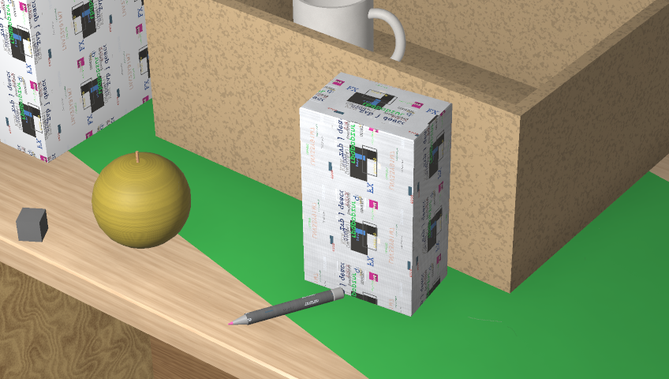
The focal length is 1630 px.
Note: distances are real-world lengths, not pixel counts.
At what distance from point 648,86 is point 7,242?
1.876ft

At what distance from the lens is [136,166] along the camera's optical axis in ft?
4.454

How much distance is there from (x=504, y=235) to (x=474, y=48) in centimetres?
36.7

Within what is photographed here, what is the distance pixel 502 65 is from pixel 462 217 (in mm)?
328

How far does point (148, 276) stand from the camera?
136.1 centimetres

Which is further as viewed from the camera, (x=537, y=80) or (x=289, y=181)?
(x=537, y=80)

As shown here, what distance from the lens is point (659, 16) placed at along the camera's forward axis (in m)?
1.381

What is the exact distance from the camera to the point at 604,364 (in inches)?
49.57

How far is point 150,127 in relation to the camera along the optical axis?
61.24 inches

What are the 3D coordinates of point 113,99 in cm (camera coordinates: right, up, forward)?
(-21.1, 8.5, 155.2)

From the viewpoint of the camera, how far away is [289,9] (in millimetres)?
1623

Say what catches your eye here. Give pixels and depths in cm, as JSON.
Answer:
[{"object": "pen", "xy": [289, 306], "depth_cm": 131.1}]

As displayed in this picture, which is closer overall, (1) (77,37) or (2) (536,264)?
(2) (536,264)

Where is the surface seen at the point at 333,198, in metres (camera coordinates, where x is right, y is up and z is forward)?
(-0.001, -0.007, 1.289)

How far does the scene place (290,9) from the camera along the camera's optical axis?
1625mm

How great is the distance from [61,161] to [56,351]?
0.677m

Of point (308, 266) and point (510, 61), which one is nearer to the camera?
point (308, 266)

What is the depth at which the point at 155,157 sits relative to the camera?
137.3cm
